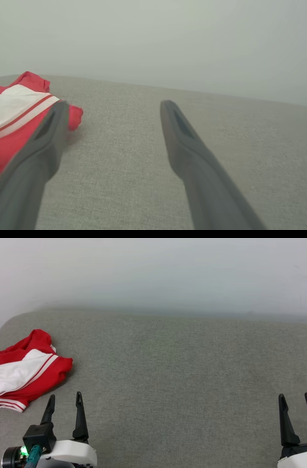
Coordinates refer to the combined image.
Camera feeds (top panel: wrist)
> Is it the point at (x=71, y=221) or the point at (x=198, y=115) that's closer to the camera?
The point at (x=71, y=221).
> Is it the point at (x=251, y=7) or the point at (x=217, y=83) that's closer to the camera?
The point at (x=251, y=7).
> In this image, is the point at (x=38, y=43) over 32cm away from the camera? Return a boolean.
True
